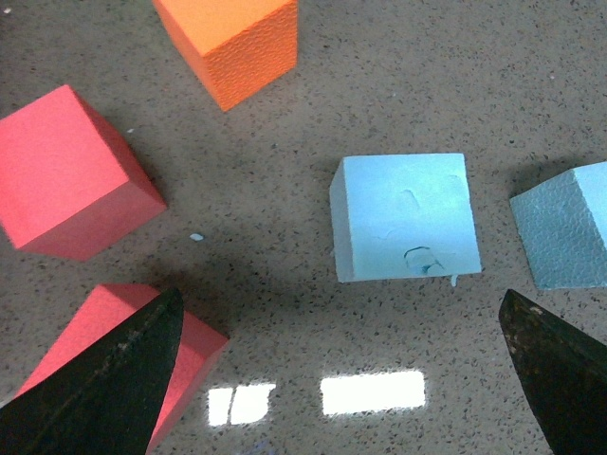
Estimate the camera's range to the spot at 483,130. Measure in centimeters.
~25.0 cm
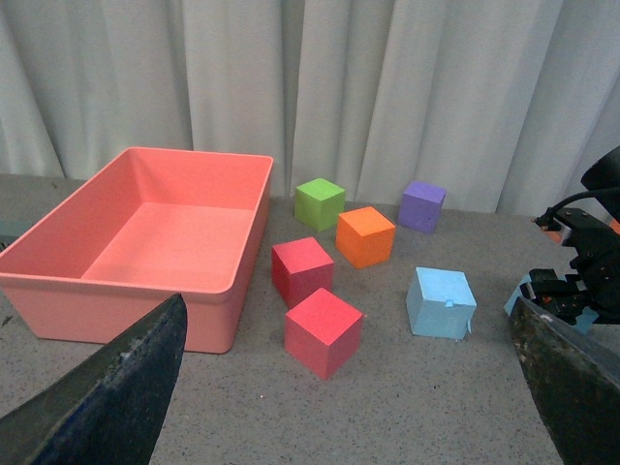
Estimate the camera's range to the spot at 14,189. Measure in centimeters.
~70.4 cm
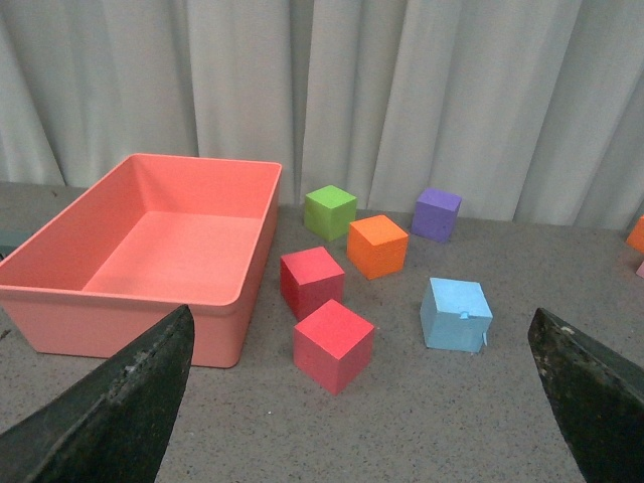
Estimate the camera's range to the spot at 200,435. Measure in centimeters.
~35.8 cm
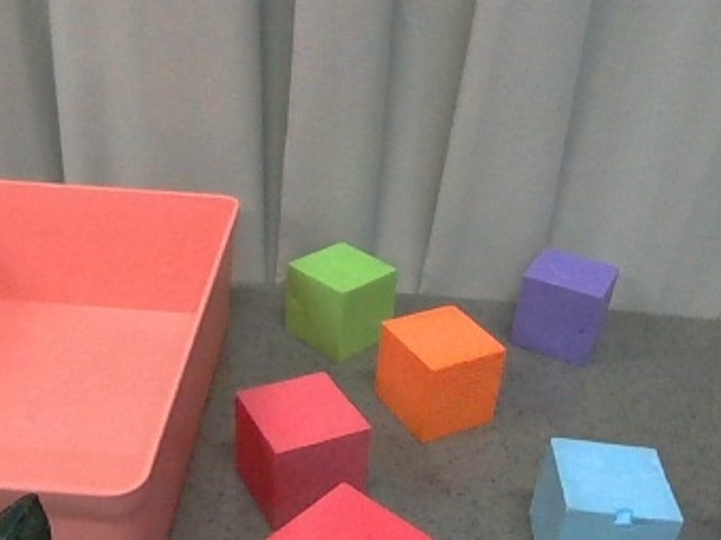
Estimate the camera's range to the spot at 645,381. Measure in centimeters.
~64.4 cm
